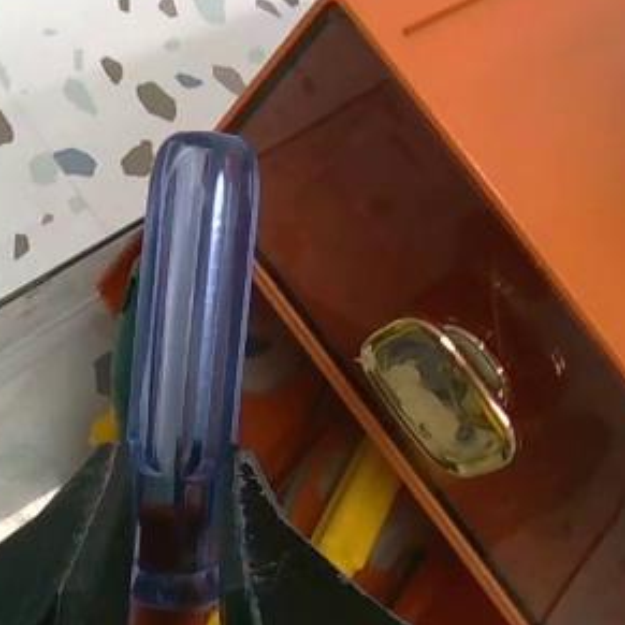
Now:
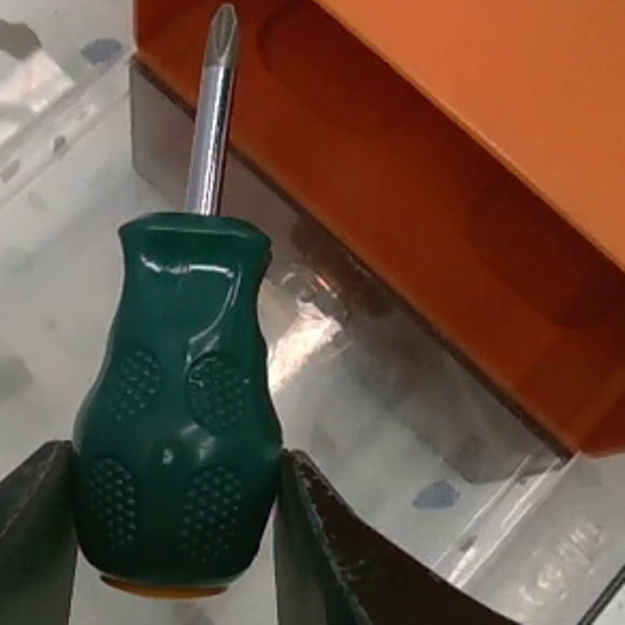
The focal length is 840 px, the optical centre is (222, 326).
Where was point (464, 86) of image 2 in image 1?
[588, 290]
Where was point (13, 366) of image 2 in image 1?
out of view
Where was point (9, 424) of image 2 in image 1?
out of view
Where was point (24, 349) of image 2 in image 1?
out of view
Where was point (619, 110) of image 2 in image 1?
out of view
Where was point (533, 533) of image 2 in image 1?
out of view
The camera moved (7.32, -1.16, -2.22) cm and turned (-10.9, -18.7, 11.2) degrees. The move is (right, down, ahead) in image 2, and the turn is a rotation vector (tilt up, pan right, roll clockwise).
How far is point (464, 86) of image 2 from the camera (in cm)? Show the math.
In image 1: (588, 290)
Lens distortion: small
Without the rotation = (588, 290) rotated by (10.9, 18.7, -11.2) degrees = (972, -27)
Shift in x = 972 - 464 = 508 px
Pixels from centre = 972 - 222 = 750 px
Depth = (focal length * move right - pixels from centre * move ahead) / shift = (840 * 7.32 - 750 * (-2.22)) / 508 = (6148.8 - (-1665)) / 508 = 7813.8 / 508 = 15.4 cm
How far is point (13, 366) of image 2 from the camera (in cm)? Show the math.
In image 1: out of view, so can't triangulate
Estimated depth: about 27.9 cm
